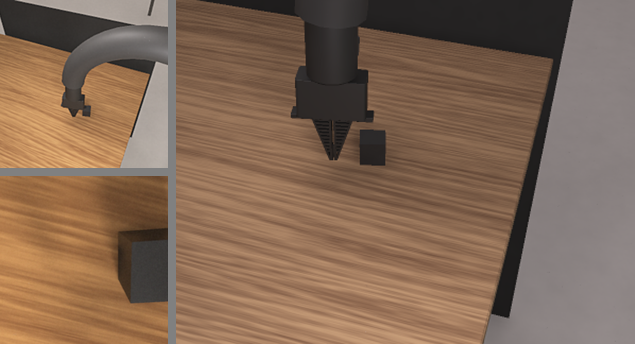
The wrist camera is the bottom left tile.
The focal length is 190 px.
Camera distance of the cube at x=159, y=265 in mm?
Answer:
93
Is the spot at pixel x=156, y=321 at a shallower depth than the spot at pixel x=124, y=187?
Answer:
no
Guess how far the spot at pixel x=26, y=281 is from the lens. (Unit: mm)
Answer:
127
Estimate the camera's range to the spot at pixel x=68, y=329. (Unit: mm)
Answer:
140
